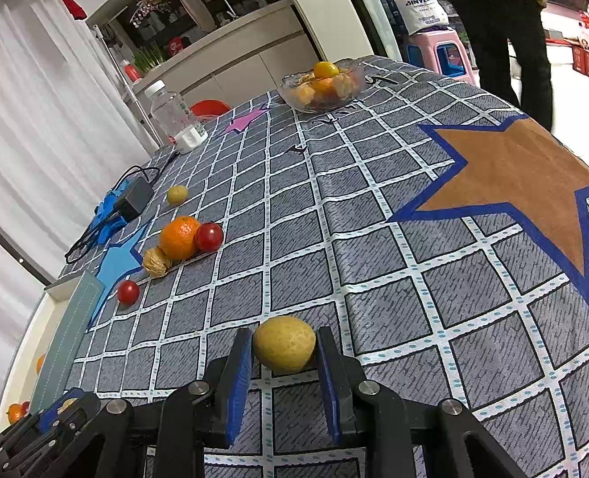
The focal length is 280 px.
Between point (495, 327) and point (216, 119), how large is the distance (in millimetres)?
646

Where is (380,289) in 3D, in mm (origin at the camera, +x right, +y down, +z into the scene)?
(43, 25, 131)

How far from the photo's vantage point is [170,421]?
0.055 metres

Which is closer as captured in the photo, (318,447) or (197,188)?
(318,447)

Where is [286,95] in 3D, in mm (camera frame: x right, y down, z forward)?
(-9, -196, 337)

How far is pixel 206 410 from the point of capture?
0.214 ft

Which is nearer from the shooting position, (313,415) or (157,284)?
(313,415)

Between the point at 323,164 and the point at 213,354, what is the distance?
17.5 cm

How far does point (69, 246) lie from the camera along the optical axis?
28.52 inches

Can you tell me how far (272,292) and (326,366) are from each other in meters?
0.077

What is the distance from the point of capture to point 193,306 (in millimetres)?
179

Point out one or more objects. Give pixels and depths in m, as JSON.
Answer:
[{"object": "yellow fruit", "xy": [284, 349], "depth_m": 0.101}]

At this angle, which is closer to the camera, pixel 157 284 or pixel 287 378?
pixel 287 378

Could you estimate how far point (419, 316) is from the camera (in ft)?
0.369

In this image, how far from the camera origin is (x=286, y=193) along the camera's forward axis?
226mm

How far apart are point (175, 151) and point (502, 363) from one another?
646mm

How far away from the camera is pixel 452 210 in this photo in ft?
0.471

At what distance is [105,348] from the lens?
0.631 feet
